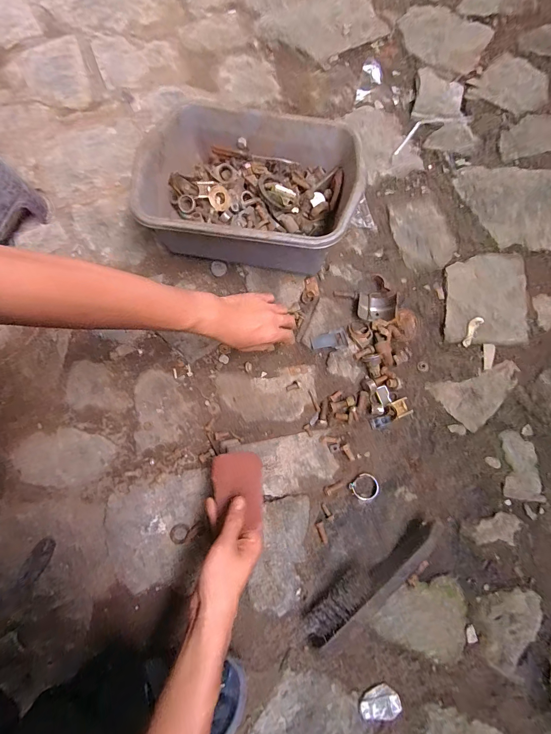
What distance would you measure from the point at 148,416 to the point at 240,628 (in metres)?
0.337

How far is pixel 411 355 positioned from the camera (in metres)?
0.561

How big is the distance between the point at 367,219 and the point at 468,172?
0.744ft

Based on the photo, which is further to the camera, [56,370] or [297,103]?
[297,103]

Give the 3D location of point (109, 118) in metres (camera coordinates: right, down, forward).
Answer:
(-0.347, -0.521, 0.680)

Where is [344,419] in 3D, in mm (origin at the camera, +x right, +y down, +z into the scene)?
(111, 84, 526)

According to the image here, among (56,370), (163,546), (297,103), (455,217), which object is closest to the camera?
(163,546)

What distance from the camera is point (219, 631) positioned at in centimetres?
32.2

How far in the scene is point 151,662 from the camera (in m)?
0.416

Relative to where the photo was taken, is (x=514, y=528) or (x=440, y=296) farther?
(x=440, y=296)

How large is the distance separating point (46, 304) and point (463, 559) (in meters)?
0.608

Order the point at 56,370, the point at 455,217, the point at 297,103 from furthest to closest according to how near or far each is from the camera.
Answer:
the point at 297,103, the point at 455,217, the point at 56,370

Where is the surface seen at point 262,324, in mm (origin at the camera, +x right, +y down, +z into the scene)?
(-18, -56, 429)

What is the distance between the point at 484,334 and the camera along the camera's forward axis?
1.822ft

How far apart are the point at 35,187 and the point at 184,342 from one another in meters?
0.441

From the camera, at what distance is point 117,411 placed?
20.95 inches

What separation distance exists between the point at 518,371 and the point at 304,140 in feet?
1.769

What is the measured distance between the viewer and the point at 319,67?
28.69 inches

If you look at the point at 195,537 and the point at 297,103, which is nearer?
the point at 195,537

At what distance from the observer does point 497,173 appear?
62.6 cm

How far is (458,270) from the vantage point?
583 millimetres

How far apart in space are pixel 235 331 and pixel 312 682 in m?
0.484

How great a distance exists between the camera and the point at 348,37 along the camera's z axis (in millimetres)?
734
